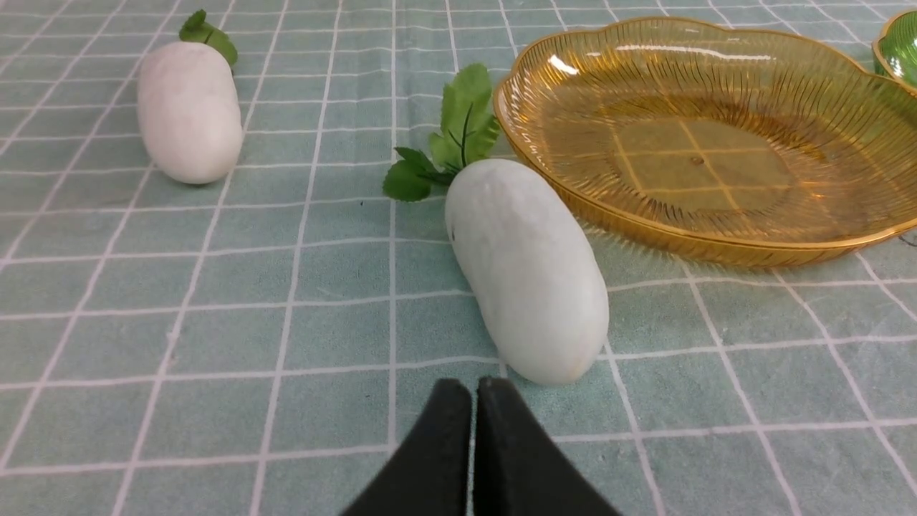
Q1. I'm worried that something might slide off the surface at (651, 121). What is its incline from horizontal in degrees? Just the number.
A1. 2

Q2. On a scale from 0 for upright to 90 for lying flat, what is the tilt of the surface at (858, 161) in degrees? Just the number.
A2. 70

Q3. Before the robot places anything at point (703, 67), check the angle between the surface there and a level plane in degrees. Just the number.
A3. 44

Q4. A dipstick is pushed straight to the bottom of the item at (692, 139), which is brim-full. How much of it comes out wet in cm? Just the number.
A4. 3.2

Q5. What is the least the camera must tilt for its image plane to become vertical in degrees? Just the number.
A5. 41

